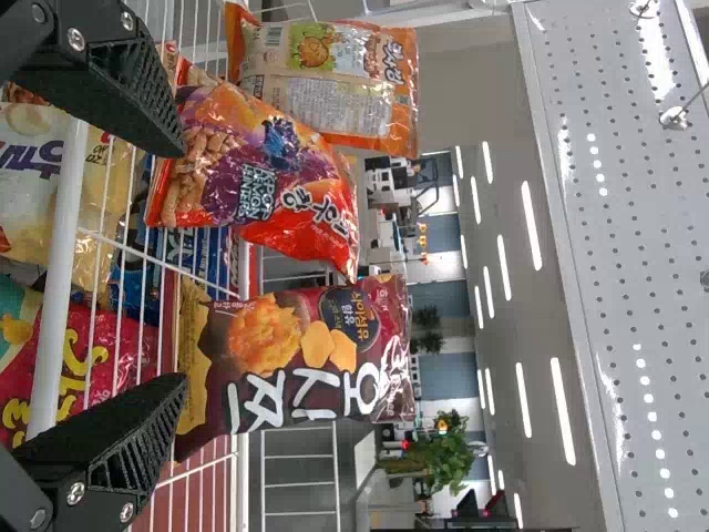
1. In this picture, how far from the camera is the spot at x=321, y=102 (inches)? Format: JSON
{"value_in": 18.9}
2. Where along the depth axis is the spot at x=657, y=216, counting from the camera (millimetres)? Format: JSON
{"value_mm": 423}
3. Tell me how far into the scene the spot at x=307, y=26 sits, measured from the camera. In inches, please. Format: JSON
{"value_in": 19.3}
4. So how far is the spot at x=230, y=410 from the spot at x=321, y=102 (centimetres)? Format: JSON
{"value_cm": 33.0}
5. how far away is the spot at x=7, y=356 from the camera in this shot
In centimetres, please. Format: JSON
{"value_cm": 36.2}
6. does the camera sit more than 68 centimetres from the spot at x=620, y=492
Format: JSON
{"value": false}
